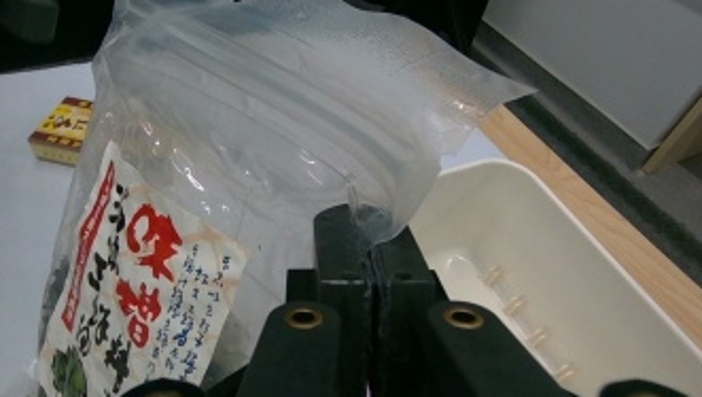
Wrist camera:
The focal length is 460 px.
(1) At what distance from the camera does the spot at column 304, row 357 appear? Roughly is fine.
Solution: 60 mm.
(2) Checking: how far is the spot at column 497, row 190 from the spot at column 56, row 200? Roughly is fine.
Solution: 327 mm.
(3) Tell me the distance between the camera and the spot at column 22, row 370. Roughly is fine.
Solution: 259 mm.
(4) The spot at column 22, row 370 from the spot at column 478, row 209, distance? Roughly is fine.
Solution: 304 mm.
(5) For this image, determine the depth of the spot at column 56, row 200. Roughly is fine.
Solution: 344 mm.
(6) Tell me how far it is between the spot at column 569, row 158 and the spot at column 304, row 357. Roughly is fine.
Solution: 1502 mm.
